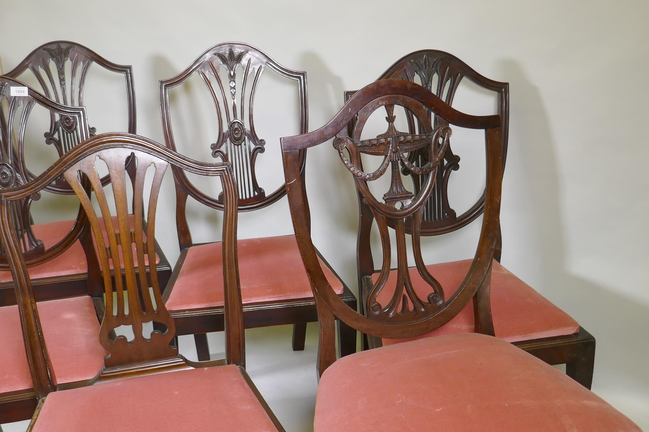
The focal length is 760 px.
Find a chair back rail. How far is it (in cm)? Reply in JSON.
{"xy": [398, 210], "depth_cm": 168.2}
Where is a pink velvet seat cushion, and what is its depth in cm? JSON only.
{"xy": [505, 304], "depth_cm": 185.2}
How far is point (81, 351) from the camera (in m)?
1.729
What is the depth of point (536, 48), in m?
2.397
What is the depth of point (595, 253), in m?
2.474
